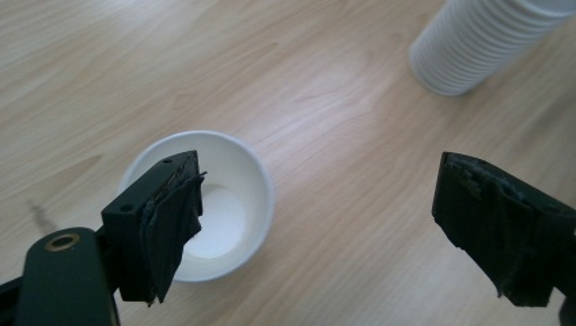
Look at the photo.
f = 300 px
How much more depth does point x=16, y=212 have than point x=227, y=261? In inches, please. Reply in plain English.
1.3 inches behind.
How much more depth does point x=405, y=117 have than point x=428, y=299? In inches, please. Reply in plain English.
1.9 inches behind.
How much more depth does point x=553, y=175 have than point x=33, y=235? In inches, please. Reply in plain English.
3.4 inches behind.
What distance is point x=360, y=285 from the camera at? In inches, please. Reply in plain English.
8.6 inches.
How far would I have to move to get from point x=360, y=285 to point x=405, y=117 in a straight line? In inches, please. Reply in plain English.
Straight line: 6.1 inches.
